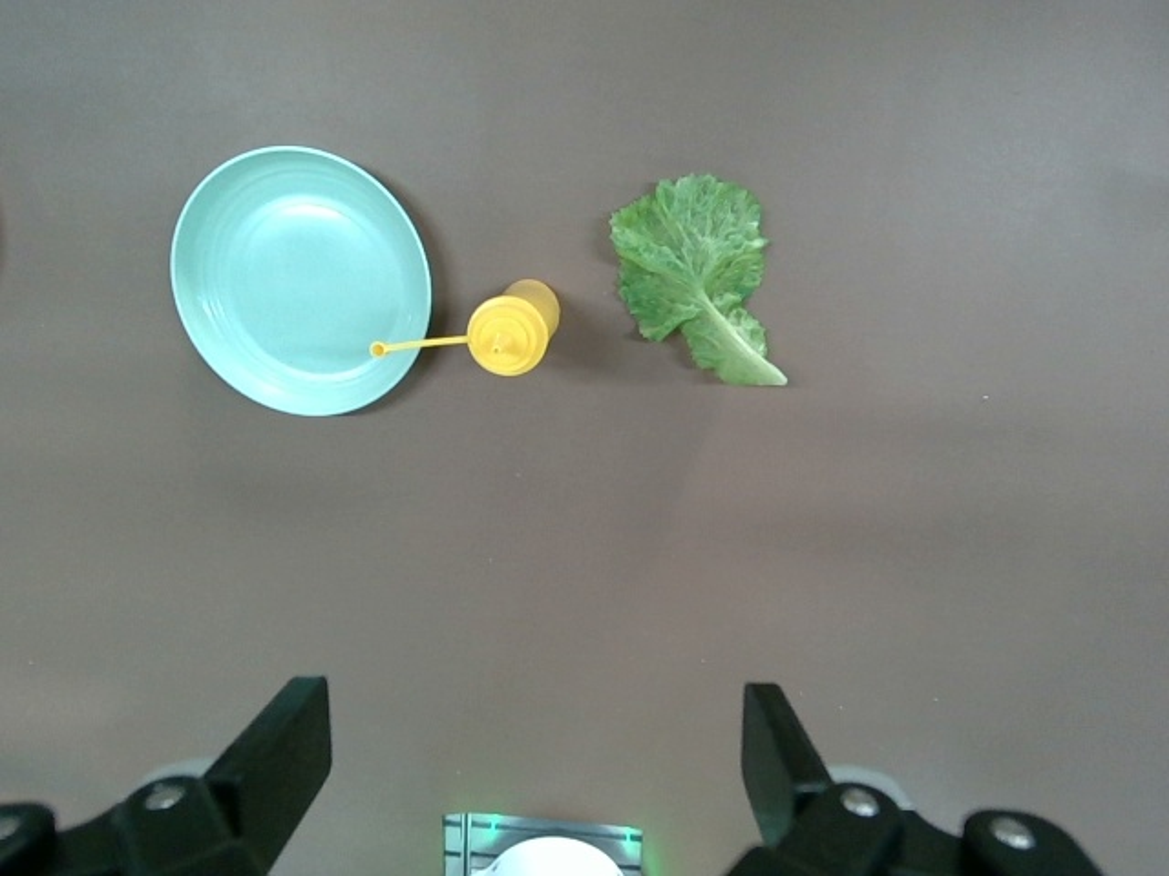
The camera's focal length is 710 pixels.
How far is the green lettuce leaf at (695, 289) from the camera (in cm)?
51.9
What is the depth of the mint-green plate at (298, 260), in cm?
52.8
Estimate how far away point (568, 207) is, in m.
0.53
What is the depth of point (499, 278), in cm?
54.6
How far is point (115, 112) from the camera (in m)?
0.52
